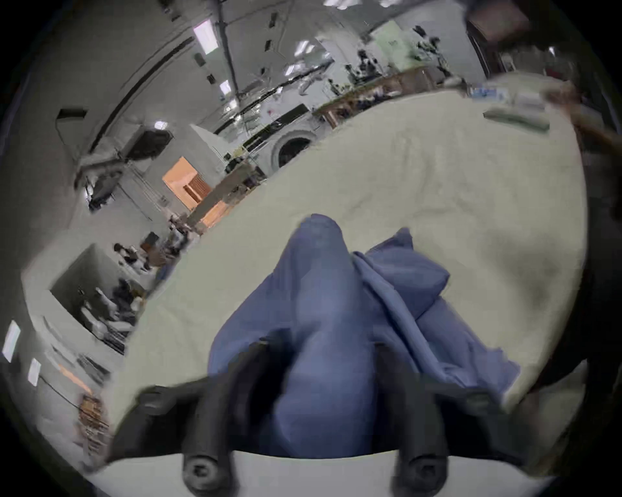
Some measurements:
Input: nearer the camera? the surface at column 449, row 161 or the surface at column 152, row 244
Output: In this photo, of the surface at column 449, row 161 and the surface at column 152, row 244, the one closer to the camera is the surface at column 449, row 161.
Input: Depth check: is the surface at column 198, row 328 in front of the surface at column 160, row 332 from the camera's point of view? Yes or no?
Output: Yes
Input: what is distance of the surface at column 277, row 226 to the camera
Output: From the viewpoint of this photo, the surface at column 277, row 226 is 361 mm away.
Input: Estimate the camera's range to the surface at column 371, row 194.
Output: The surface at column 371, row 194 appears at a camera distance of 254 mm.
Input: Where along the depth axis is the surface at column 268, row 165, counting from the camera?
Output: Along the camera's viewing axis, the surface at column 268, row 165 is 1292 mm out.
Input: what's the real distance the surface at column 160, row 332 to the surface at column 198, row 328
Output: Going straight from the surface at column 160, row 332 to the surface at column 198, row 328 covers 250 mm.
